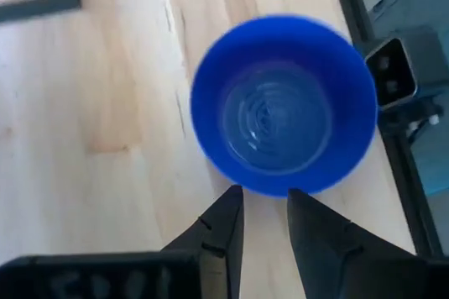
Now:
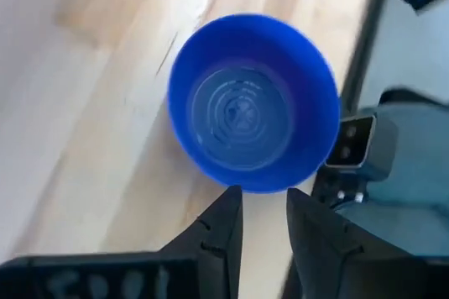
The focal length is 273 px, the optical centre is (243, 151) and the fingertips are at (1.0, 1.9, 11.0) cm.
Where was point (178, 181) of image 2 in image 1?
[258, 210]
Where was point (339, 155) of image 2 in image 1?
[387, 92]
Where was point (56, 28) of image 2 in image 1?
[92, 158]
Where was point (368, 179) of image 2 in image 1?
[432, 96]
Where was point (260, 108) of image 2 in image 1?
[290, 103]
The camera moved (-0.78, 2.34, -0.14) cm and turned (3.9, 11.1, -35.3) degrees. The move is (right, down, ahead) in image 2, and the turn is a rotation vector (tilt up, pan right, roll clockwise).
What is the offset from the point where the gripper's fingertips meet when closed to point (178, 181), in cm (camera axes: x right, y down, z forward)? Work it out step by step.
Same point in image 1: (258, 210)
Lens distortion: small
With the camera's turn undone = (258, 210) rotated by (-3.9, -11.1, 35.3) degrees = (164, 212)
Shift in y = 212 − 181 = 31 px
Pixels from centre = 212 − 151 = 61 px
Depth = (focal length × move down − pixels from centre × move ahead) / shift = (273 × 2.34 − 61 × (-0.14)) / 31 = (638.82 − (-8.54)) / 31 = 647.36 / 31 = 20.9 cm
Right of the camera = (x − centre x) × depth / focal length = (178 − 243) × 20.9 / 273 = -5.0 cm
Down from the camera = (y − centre y) × depth / focal length = (181 − 151) × 20.9 / 273 = 2.3 cm
Offset = (right, down, depth) − fingertips = (-5.0, 2.3, 20.9) − (1.0, 1.9, 11.0) = (-6.0, 0.4, 9.9) cm
Between the fingers? no
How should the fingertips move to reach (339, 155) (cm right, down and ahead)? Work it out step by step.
Same point in image 1: (387, 92)
Lens distortion: small
With the camera's turn undone = (387, 92) rotated by (-3.9, -11.1, 35.3) degrees = (329, 185)
Shift in y = 185 − 155 = 30 px
Pixels from centre = 185 − 151 = 34 px
Depth = (focal length × move down − pixels from centre × move ahead) / shift = (273 × 2.34 − 34 × (-0.14)) / 30 = (638.82 − (-4.76)) / 30 = 643.58 / 30 = 21.5 cm
Right of the camera = (x − centre x) × depth / focal length = (339 − 243) × 21.5 / 273 = 7.6 cm
Down from the camera = (y − centre y) × depth / focal length = (155 − 151) × 21.5 / 273 = 0.3 cm
Offset = (right, down, depth) − fingertips = (7.6, 0.3, 21.5) − (1.0, 1.9, 11.0) = (6.6, -1.6, 10.5) cm
Between the fingers? no
